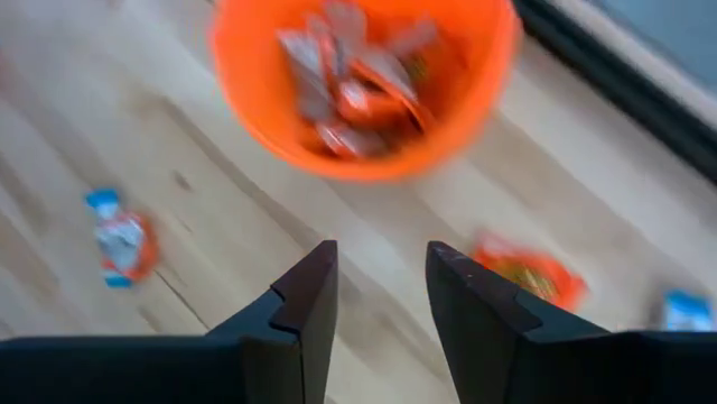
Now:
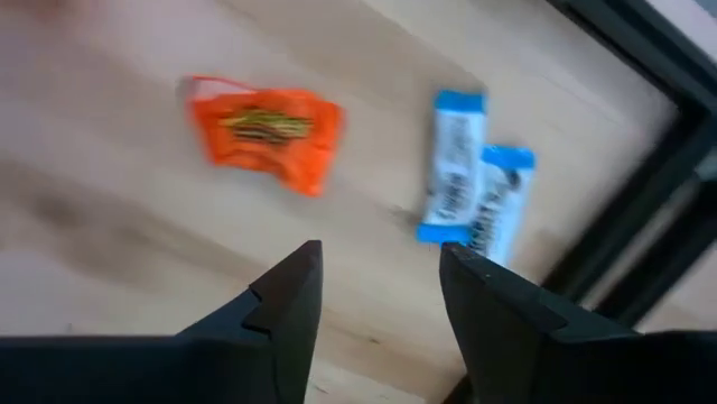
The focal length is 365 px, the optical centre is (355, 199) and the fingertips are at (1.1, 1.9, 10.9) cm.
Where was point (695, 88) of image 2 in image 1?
out of view
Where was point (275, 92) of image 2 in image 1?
[532, 255]
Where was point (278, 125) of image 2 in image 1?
[530, 278]
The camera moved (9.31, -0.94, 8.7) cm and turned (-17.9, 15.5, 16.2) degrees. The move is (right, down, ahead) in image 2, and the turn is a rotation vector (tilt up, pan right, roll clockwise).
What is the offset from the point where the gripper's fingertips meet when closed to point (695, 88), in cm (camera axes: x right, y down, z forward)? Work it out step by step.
Same point in image 1: out of view, so can't triangulate
Depth by eye ~ 20.4 cm
Right of the camera ~ 19.2 cm
Down from the camera ~ -6.3 cm
Offset = (right, down, depth) - fingertips = (19.2, -6.3, 20.4) - (1.1, 1.9, 10.9) = (18.1, -8.2, 9.5) cm
Between the fingers? no
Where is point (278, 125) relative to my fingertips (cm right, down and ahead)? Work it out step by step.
Same point in image 1: (530, 278)
Lens distortion: small
Corrected for the turn = (530, 278) rotated by (17.9, -15.5, -16.2) degrees = (419, 127)
Parallax in x = 419 - 278 = 141 px
Pixels from centre = 419 - 355 = 64 px
Depth = (focal length * move right - pixels from centre * move ahead) / parallax = (365 * 9.31 - 64 * 8.7) / 141 = (3398.15 - 556.8) / 141 = 2841.35 / 141 = 20.2 cm
Right of the camera = (x - centre x) * depth / focal length = (278 - 355) * 20.2 / 365 = -4.3 cm
Down from the camera = (y - centre y) * depth / focal length = (125 - 199) * 20.2 / 365 = -4.1 cm
Offset = (right, down, depth) - fingertips = (-4.3, -4.1, 20.2) - (1.1, 1.9, 10.9) = (-5.4, -6.0, 9.3) cm
Between the fingers? no
